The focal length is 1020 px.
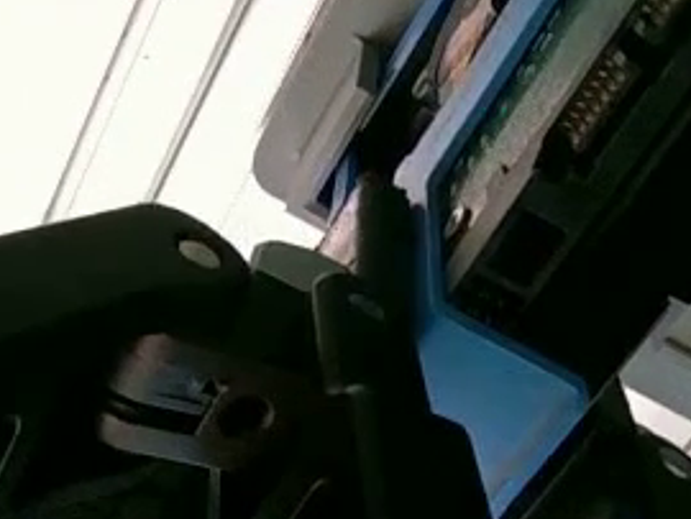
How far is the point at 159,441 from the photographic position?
106 millimetres

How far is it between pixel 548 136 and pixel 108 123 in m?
0.179

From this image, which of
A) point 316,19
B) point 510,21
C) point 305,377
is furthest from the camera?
point 316,19

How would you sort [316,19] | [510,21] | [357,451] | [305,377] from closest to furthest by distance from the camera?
[357,451] < [305,377] < [510,21] < [316,19]

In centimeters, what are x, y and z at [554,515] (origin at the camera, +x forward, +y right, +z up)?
(12.9, 2.7, -3.3)

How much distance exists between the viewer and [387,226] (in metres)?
0.142

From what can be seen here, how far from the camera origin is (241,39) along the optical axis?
0.259 meters

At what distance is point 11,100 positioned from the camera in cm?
26.9

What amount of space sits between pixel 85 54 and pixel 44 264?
0.174 metres

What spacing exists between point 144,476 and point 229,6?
168 mm

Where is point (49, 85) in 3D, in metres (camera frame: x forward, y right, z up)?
(0.266, -0.075, 0.044)

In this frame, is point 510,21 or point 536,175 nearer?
point 536,175

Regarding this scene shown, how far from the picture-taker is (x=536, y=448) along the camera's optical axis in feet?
0.406

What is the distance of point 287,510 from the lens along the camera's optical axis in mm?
93

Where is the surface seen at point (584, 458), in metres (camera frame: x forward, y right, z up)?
(0.128, 0.031, -0.026)

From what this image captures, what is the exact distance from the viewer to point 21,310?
0.304 feet

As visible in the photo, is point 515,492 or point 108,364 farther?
point 515,492

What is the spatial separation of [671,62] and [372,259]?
1.78 inches

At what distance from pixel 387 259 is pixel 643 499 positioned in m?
0.044

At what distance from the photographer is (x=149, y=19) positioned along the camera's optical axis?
258 millimetres

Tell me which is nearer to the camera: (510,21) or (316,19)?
(510,21)

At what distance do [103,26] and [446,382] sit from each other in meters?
0.171

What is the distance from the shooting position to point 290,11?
255mm
